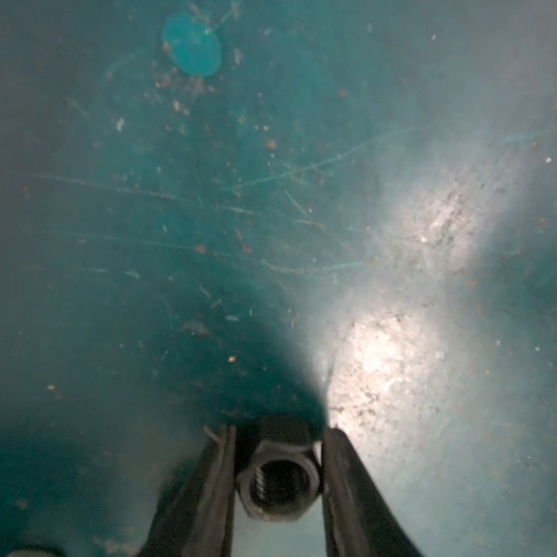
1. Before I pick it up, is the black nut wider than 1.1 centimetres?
Yes.
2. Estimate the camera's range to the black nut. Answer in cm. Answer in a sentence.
It's 9.1 centimetres away.
